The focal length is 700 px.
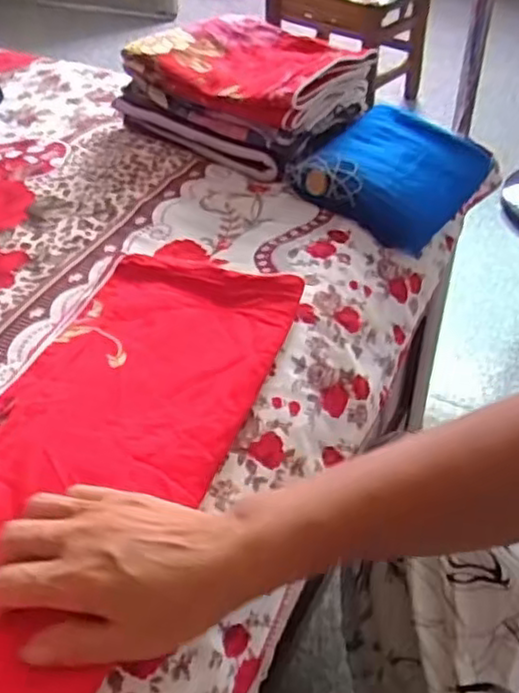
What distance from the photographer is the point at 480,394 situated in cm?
116.0

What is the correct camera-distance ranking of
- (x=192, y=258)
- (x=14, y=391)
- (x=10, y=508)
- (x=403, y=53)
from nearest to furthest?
(x=10, y=508)
(x=14, y=391)
(x=192, y=258)
(x=403, y=53)

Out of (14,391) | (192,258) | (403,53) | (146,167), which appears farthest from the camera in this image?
(403,53)

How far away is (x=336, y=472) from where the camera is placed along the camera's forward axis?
1.206 ft

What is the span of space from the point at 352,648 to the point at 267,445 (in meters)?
0.292

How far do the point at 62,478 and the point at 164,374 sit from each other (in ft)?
0.323

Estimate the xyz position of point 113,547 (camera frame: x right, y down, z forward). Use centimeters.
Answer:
(-7.1, 9.7, 33.9)

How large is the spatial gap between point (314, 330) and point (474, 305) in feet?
2.665

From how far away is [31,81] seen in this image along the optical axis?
2.893 feet

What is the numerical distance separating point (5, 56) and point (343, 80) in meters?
0.519

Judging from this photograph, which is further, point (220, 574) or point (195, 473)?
point (195, 473)

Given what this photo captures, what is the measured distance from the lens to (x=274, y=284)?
1.745 feet

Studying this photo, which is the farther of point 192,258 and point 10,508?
point 192,258

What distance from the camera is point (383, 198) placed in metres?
0.610

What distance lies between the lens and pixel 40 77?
2.915 feet

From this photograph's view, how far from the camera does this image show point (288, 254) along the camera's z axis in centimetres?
58.7

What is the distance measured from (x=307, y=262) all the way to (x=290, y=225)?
0.056 m

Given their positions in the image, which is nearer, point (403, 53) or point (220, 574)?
point (220, 574)

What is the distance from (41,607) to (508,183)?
144.9 centimetres

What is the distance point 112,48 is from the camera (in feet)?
7.521

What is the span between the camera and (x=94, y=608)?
0.332m

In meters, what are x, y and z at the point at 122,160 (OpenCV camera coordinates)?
(-0.140, -0.191, 0.712)

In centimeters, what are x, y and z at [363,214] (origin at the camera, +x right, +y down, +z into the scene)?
(9.2, -11.7, 61.4)
